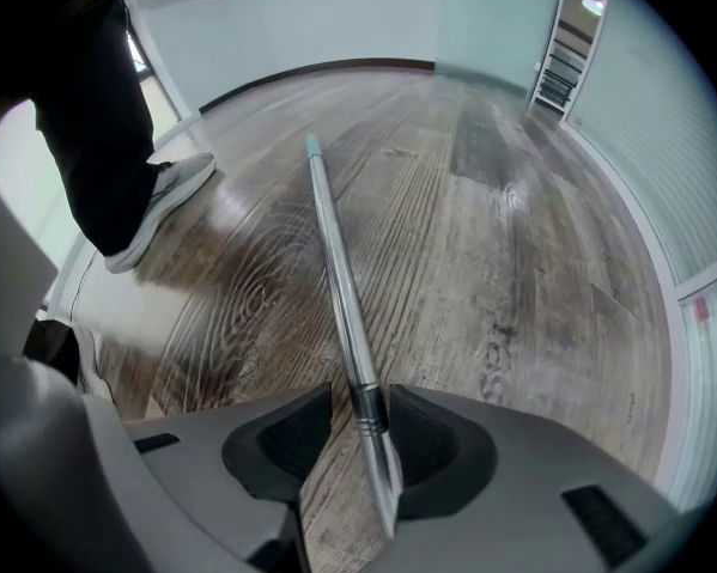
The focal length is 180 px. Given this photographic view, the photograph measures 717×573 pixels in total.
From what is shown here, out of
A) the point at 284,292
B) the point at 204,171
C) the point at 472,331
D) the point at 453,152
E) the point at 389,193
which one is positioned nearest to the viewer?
the point at 472,331

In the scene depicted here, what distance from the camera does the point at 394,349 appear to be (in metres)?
0.12

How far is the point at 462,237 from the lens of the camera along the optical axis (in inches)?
6.02

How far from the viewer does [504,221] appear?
6.29 inches

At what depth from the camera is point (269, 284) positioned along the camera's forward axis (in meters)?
0.15

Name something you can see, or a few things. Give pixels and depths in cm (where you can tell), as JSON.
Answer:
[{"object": "black collar", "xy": [370, 414]}, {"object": "wood floor", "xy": [506, 227], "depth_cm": 15.6}]

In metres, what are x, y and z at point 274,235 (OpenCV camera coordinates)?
(-0.085, -0.053, 0.172)

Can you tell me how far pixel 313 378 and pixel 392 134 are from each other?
0.36m

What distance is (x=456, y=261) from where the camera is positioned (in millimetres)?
143

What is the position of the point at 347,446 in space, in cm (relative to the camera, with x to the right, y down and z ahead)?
(-0.7, 10.3, 9.2)

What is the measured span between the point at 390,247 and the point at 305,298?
0.08 metres

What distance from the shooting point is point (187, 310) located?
0.14 metres

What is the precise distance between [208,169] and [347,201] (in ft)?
1.10

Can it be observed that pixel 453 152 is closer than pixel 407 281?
No

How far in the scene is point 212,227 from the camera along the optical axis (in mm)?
193

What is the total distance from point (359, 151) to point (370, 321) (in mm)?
248

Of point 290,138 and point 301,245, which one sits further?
point 290,138

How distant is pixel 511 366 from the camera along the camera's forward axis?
10.2 cm
